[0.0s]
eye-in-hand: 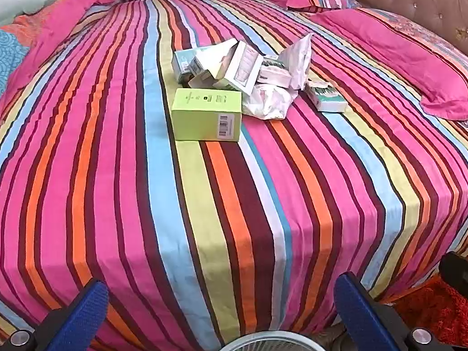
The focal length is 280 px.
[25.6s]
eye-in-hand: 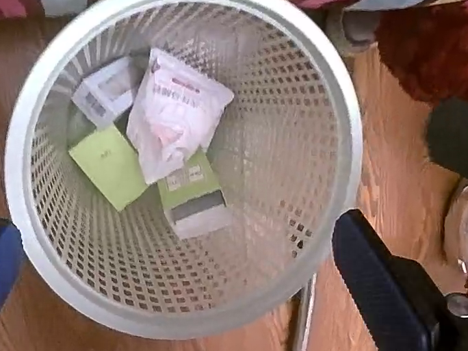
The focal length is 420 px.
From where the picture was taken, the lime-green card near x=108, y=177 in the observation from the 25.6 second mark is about 41 cm away.
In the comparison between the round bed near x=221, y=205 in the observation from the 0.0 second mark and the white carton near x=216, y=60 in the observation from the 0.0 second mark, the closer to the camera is the round bed.
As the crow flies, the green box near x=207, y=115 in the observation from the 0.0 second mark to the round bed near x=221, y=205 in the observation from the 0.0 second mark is 11 cm.
